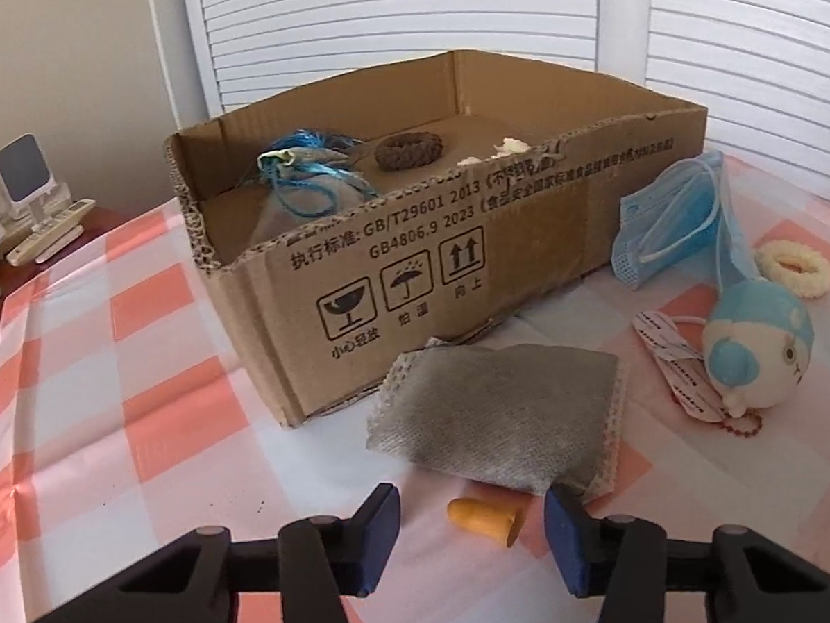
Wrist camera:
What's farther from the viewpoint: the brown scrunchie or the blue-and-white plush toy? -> The brown scrunchie.
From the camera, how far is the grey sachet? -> Around 17.3 centimetres.
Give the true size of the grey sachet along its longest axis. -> Around 9.1 centimetres.
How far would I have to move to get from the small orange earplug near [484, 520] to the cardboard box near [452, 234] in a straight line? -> Around 9.9 centimetres.
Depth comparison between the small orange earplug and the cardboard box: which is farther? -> The cardboard box.
